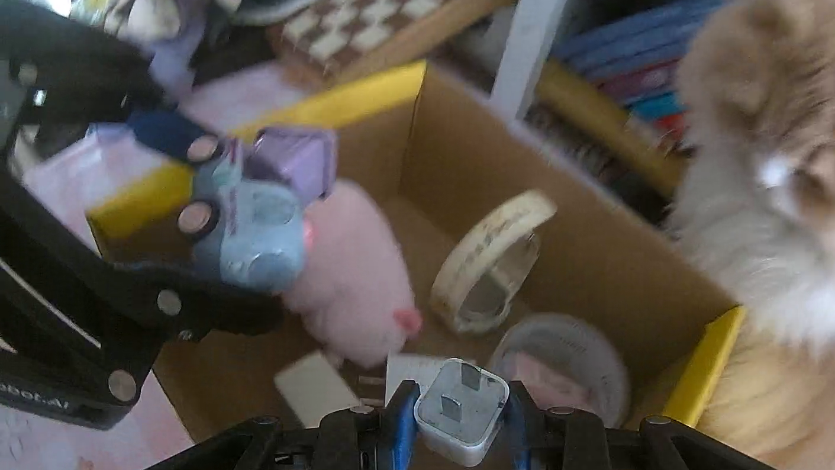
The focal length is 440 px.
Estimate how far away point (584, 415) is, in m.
0.097
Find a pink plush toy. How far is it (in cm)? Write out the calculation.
Location: (353, 296)
Endpoints: (303, 321), (396, 242)
Apparent span = sqrt((396 - 303)^2 + (321 - 242)^2) = 122 px
Actual span: about 6.4 cm
Distance = focal length * actual span / apparent span = 440 * 6.4 / 122 = 23.1 cm
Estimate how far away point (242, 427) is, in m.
0.084
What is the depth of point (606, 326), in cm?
25.2
